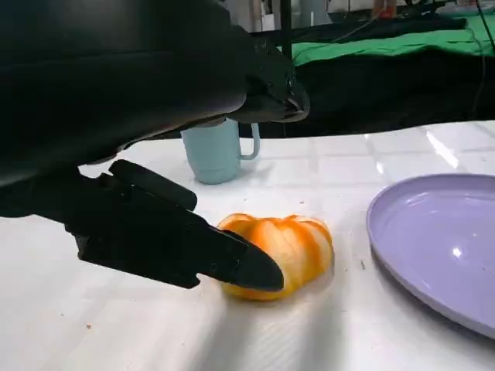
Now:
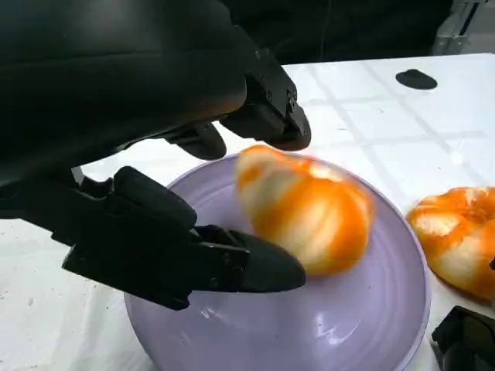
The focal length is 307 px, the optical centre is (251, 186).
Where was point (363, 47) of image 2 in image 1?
out of view
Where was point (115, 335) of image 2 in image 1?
[360, 293]
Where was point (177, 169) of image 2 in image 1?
[375, 190]
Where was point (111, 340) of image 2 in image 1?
[358, 295]
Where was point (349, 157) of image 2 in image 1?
out of view
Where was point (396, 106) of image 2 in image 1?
out of view
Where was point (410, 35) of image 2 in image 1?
out of view
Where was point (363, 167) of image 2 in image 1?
out of view
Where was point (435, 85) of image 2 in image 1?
out of view
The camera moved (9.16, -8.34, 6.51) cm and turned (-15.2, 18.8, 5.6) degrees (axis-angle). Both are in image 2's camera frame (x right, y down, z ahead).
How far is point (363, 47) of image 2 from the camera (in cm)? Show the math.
In image 1: out of view, so can't triangulate
Depth by eye ≈ 70.0 cm
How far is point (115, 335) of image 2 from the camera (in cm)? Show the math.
In image 1: (360, 293)
Lens distortion: small
With the camera's turn undone = (360, 293) rotated by (15.2, -18.8, -5.6) degrees = (257, 198)
Shift in x = 257 - 115 = 142 px
Pixels from centre = 257 - 251 = 6 px
Depth = (focal length * move right - pixels from centre * move ahead) / shift = (307 * 9.16 - 6 * 6.51) / 142 = (2812.12 - 39.06) / 142 = 2773.06 / 142 = 19.5 cm
